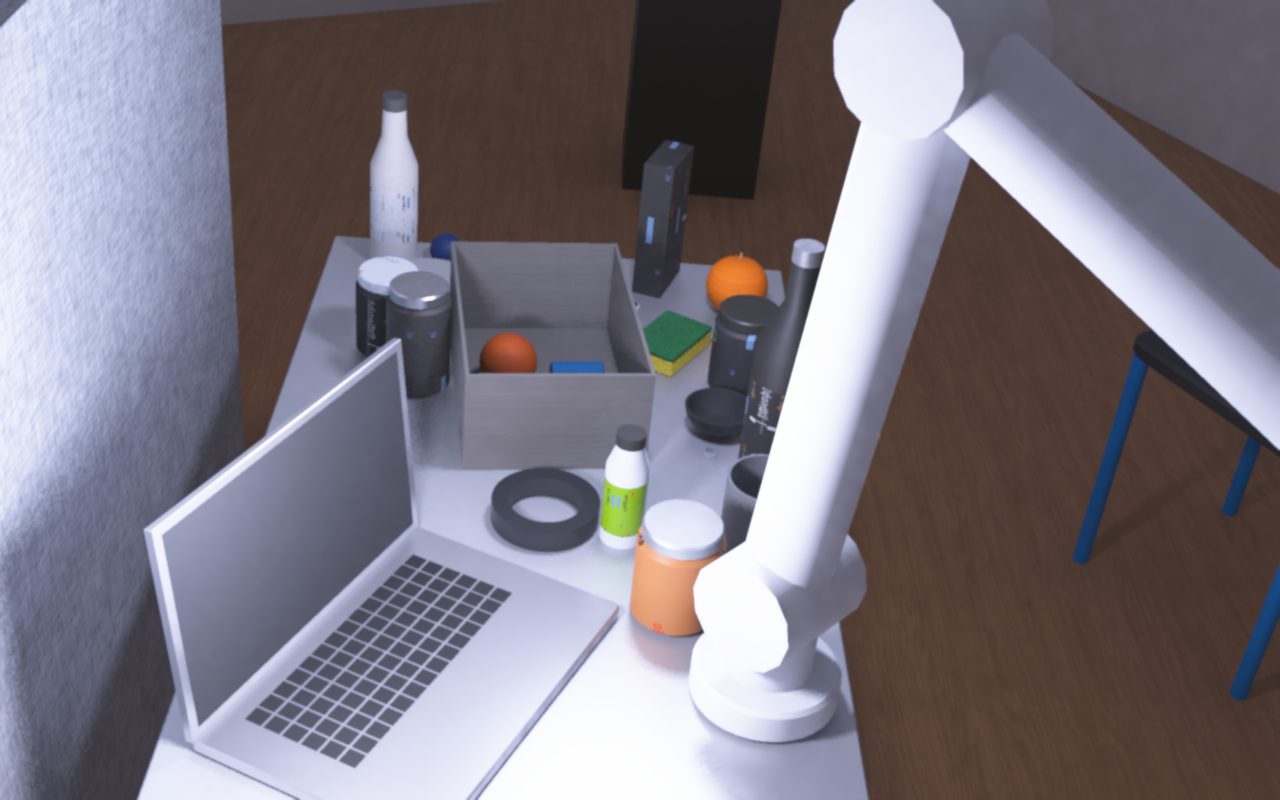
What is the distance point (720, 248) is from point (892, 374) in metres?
2.572

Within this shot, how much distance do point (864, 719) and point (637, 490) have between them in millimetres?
1031

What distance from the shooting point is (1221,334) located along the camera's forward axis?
0.968 m

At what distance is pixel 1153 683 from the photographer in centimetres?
257.9

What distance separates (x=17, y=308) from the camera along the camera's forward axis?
1.314 m

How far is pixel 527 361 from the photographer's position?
70.68 inches

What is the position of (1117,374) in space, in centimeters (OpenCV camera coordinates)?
(103.6, -5.5, 342.1)

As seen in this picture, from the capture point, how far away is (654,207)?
6.521ft

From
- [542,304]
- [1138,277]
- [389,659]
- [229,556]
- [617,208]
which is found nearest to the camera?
[1138,277]

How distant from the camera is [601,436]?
5.560ft

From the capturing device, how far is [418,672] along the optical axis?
1.407 meters

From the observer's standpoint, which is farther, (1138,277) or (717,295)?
(717,295)

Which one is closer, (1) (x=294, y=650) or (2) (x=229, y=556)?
(2) (x=229, y=556)

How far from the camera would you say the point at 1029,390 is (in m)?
3.331

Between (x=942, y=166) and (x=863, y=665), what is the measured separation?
1584 mm

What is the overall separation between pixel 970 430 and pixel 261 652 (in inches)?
81.23

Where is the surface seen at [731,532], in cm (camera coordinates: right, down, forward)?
(9.2, 13.4, 159.4)
